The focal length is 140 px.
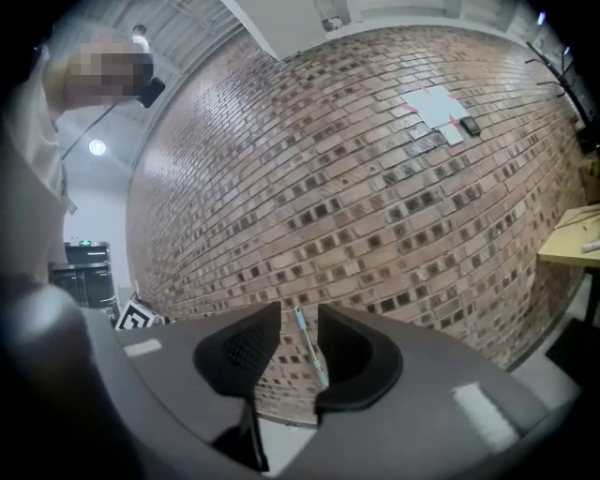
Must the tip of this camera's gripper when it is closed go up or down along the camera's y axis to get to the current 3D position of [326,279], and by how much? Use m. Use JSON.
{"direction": "down", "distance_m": 0.117}

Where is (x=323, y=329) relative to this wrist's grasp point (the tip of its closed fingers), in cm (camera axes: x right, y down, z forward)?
(2.3, 1.0, -2.3)

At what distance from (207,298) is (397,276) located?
42.18 inches

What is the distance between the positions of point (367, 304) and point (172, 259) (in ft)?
4.884

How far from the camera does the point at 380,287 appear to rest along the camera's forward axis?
452 mm

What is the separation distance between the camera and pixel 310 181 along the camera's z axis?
54.9 centimetres

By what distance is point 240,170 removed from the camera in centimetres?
69.0

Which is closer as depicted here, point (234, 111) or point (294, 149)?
point (294, 149)

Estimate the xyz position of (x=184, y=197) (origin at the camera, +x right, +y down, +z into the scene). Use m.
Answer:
(-0.925, -0.306, 0.928)

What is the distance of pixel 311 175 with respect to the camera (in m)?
0.547

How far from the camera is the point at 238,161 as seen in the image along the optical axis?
69.8 cm

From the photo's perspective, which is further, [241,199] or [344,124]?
[241,199]

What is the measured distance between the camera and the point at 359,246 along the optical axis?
0.482m

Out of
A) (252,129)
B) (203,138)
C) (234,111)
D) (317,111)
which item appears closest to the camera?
(317,111)

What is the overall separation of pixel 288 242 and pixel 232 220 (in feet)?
1.153

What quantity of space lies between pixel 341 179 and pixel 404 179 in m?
0.232

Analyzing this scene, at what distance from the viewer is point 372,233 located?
46.5 cm

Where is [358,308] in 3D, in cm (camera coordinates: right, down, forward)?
(22.1, 27.7, 47.8)

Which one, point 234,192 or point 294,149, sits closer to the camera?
point 294,149

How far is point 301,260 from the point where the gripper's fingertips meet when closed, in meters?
0.458

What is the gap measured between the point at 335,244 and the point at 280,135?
572 millimetres

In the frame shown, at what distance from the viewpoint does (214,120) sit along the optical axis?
828 millimetres

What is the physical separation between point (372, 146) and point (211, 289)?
1.133 m

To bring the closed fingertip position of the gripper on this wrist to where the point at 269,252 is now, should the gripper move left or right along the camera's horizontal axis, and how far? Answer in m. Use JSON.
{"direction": "left", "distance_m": 0.128}

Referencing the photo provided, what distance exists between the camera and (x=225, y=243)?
725 millimetres

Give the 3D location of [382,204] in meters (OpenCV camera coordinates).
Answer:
(0.292, -0.108, 0.451)

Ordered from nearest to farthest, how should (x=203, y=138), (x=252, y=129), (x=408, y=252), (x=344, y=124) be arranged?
1. (x=408, y=252)
2. (x=344, y=124)
3. (x=252, y=129)
4. (x=203, y=138)
